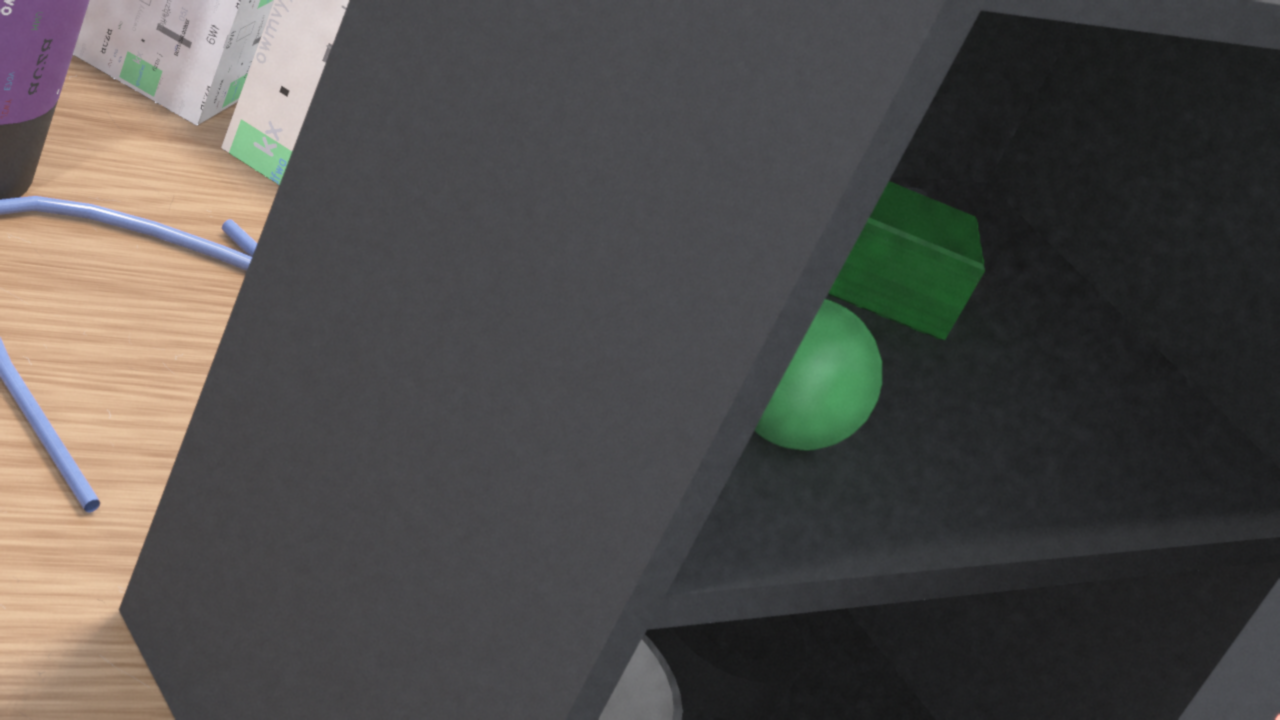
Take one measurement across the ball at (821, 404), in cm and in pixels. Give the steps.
Physical span ≈ 3.6 cm
Opposite edges: (798, 448), (864, 325)
Span in the image = √((864 − 798)² + (448 − 325)²) = 140 px
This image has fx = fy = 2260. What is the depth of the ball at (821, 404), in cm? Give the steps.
Distance = focal length × physical span ÷ span in the image = 2260 × 3.6 ÷ 140 = 58.1 cm
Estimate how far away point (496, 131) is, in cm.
55.1
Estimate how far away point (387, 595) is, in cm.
59.1
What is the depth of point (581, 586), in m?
0.526
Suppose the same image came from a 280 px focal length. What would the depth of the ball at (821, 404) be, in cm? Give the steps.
Distance = focal length × physical span ÷ span in the image = 280 × 3.6 ÷ 140 = 7.2 cm
